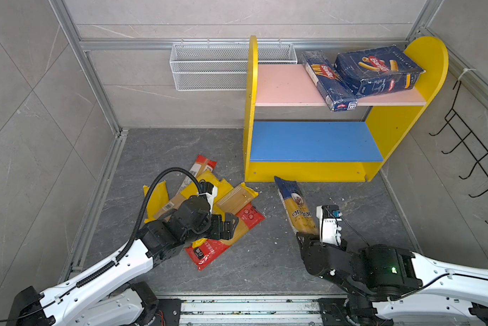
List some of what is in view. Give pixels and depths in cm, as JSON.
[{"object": "white wire mesh basket", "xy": [212, 70], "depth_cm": 89.8}, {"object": "black wire hook rack", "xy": [481, 156], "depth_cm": 69.0}]
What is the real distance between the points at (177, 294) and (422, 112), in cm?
91.7
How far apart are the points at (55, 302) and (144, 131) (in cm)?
87.5
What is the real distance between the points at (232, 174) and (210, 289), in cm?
43.3
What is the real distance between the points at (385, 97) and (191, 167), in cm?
71.5
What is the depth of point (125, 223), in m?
0.93
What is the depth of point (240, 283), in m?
0.81
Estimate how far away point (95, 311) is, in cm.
53.4
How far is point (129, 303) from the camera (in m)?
0.61
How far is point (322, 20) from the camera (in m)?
0.88
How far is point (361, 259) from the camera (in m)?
0.50
